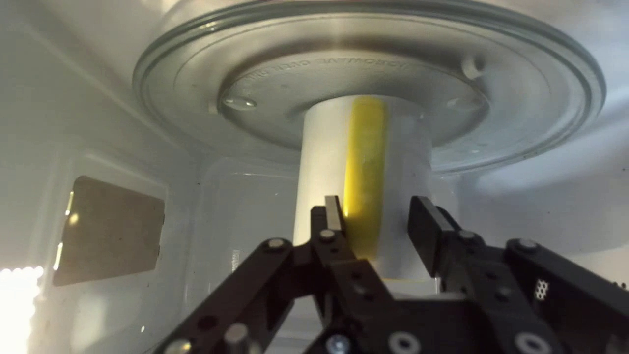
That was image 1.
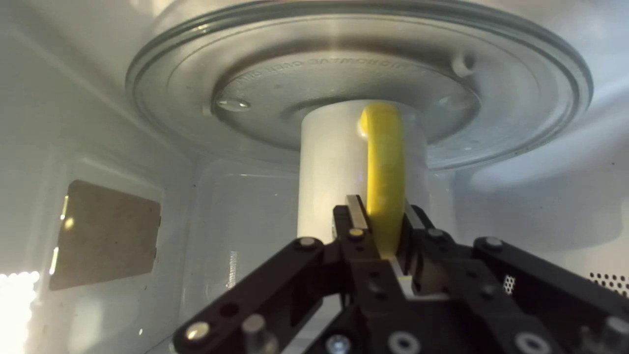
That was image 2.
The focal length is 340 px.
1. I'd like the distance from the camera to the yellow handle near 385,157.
0.149 m.
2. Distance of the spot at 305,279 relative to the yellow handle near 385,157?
0.067 m.
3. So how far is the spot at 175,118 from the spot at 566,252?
0.282 m.
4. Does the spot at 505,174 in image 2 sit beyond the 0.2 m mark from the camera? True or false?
True.
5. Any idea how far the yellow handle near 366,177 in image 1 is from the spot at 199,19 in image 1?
0.102 m.
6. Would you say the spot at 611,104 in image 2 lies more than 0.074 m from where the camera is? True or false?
True.
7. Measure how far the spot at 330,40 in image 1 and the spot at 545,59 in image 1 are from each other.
0.088 m.
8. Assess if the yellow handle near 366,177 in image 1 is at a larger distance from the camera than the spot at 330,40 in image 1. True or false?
True.
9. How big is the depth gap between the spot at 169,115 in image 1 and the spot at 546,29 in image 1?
0.113 m.
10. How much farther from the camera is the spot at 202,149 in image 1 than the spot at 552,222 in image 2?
0.078 m.
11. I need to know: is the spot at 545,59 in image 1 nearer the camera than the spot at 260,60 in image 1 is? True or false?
True.
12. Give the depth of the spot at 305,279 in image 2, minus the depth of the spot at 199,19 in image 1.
-0.024 m.
